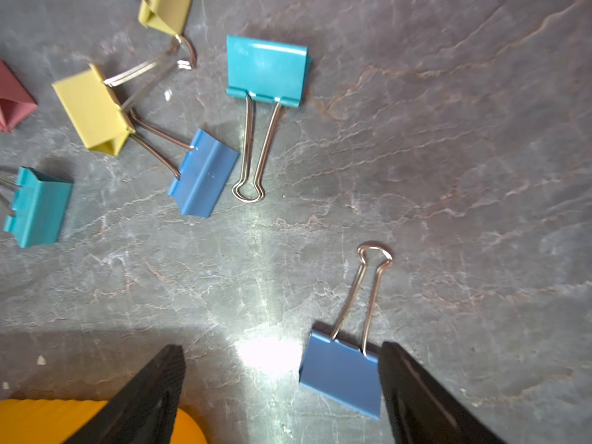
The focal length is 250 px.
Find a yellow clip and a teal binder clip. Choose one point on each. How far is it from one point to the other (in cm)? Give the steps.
Yellow clip: pixel (162, 14), depth ≈ 16.4 cm
Teal binder clip: pixel (36, 208), depth ≈ 18.8 cm
Offset across the image ≈ 15.9 cm
Depth offset = 18.8 - 16.4 = 2.4 cm
Straight-line distance = √(offset across the image² + depth offset²) = √(15.9² + 2.4²) = 16.1 cm
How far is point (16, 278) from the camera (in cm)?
22.4
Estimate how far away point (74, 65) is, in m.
0.20
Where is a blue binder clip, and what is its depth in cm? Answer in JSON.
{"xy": [337, 369], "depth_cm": 16.5}
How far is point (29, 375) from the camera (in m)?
0.23
